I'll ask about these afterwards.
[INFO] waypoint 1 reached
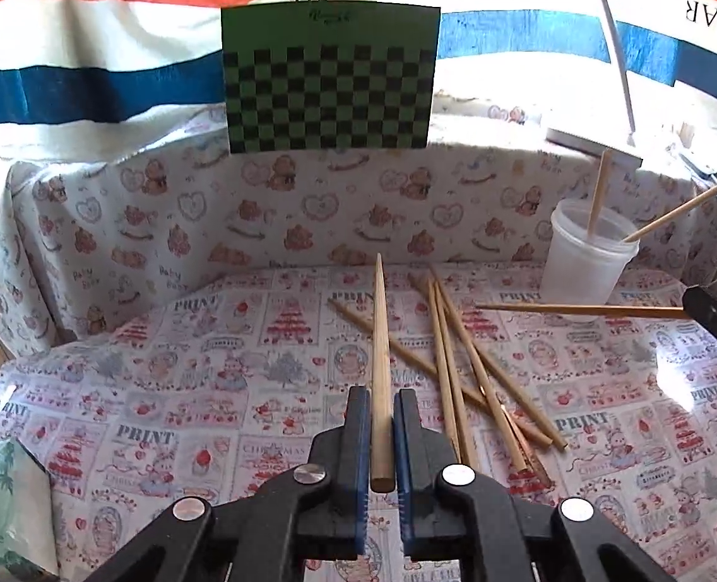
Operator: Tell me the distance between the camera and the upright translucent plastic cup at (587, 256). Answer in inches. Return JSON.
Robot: {"value_in": 12.4}
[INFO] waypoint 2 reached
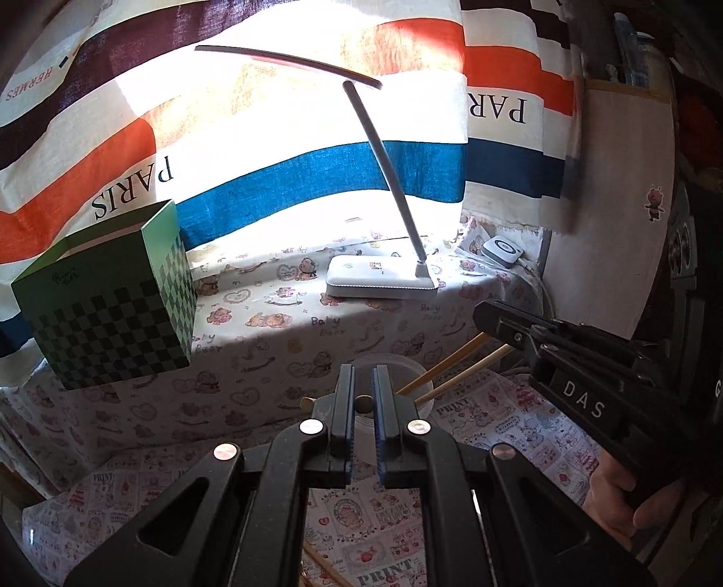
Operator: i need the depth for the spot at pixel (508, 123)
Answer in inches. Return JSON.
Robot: {"value_in": 10.2}
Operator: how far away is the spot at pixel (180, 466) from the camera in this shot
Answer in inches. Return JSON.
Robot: {"value_in": 9.8}
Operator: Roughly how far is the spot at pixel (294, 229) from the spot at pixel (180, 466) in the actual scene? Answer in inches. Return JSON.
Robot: {"value_in": 13.7}
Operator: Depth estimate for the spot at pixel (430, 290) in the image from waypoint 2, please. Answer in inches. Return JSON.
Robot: {"value_in": 12.1}
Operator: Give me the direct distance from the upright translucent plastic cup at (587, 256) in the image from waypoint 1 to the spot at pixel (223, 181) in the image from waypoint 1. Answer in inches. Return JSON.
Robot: {"value_in": 13.9}
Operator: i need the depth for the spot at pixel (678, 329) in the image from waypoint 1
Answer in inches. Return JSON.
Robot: {"value_in": 13.8}
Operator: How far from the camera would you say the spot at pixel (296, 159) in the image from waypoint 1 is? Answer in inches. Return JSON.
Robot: {"value_in": 13.6}
